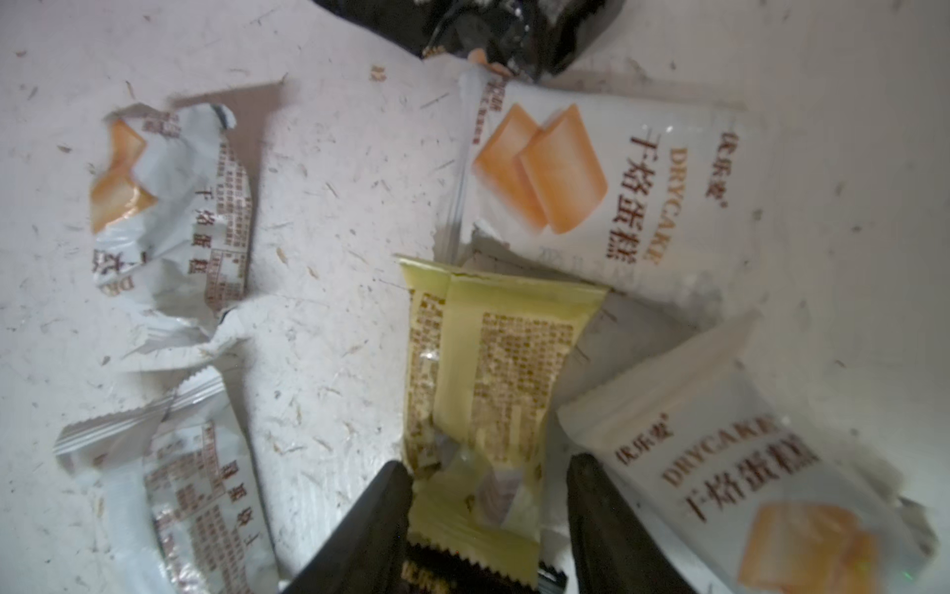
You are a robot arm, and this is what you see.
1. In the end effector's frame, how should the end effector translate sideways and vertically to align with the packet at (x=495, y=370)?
0.3 centimeters to the right, 3.0 centimeters up.
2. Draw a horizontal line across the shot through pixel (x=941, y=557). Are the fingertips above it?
Yes.
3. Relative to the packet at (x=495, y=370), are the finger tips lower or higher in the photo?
Lower.
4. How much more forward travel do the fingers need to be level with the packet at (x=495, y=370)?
0.9 centimeters.
